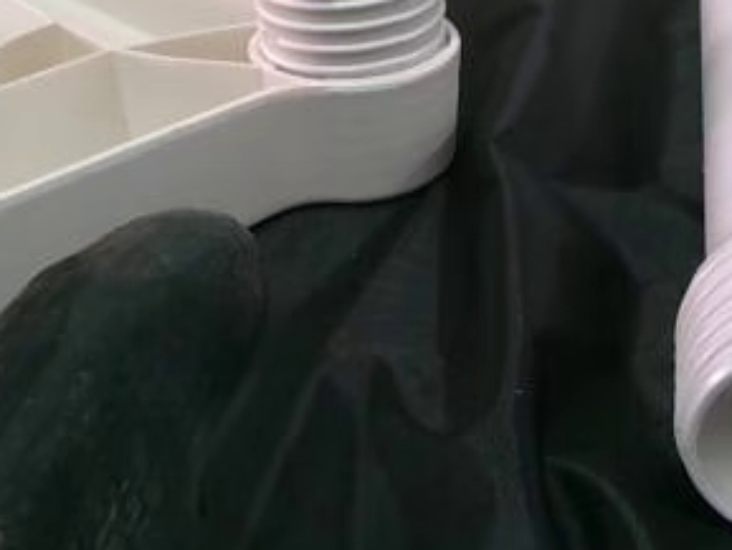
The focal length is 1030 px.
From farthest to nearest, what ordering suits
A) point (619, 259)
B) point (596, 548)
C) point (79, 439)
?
point (619, 259) → point (596, 548) → point (79, 439)

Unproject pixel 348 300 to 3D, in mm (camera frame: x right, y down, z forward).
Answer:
(-4, 5, 232)

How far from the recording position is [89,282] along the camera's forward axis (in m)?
0.082

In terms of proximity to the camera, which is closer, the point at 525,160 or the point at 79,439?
the point at 79,439

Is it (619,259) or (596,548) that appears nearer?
(596,548)

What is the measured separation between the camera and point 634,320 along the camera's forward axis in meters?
0.215

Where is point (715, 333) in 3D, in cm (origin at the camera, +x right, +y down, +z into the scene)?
(5.4, 0.9, 15.5)

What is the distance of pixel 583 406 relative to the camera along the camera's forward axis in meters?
0.194

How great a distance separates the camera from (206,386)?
8.6 centimetres

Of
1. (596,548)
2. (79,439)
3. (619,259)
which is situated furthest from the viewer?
(619,259)

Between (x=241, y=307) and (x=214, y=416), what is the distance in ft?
0.038

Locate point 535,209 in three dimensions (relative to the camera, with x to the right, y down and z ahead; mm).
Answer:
(42, -16, 251)

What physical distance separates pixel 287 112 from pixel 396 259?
43 mm

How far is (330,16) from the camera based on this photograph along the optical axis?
235 mm

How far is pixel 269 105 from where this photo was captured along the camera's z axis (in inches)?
9.35

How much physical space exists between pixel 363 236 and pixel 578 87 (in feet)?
0.322

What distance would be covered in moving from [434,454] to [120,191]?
0.088m

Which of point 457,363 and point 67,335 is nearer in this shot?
point 67,335

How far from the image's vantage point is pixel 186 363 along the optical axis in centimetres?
8.1

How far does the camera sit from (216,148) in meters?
0.234

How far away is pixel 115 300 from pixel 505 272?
0.525 feet

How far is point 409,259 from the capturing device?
0.797ft

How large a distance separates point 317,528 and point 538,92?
0.170 m
